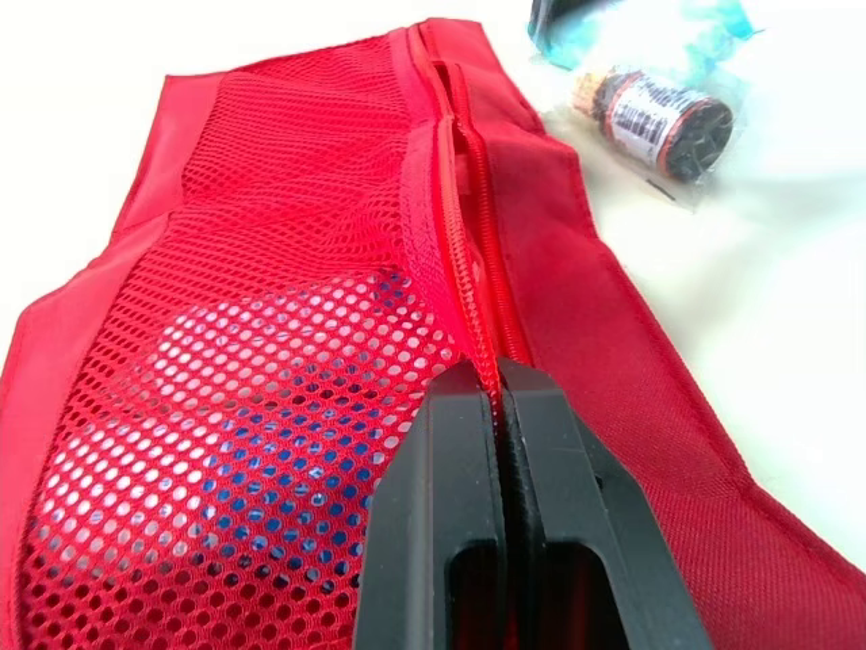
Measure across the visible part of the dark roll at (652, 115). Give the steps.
Real span ≈ 2.9 cm
Edges: (621, 158), (674, 87)
Span in the image = √((674 - 621)² + (158 - 87)²) = 89 px
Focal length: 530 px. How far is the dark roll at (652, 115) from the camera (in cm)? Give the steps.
Depth = focal length · real span / span in the image = 530 · 2.9 / 89 = 17.3 cm
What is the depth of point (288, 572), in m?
0.09
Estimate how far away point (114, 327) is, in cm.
14.6
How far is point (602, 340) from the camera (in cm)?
14.0
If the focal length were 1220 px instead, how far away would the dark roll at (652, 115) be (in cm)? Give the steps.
Depth = focal length · real span / span in the image = 1220 · 2.9 / 89 = 39.8 cm
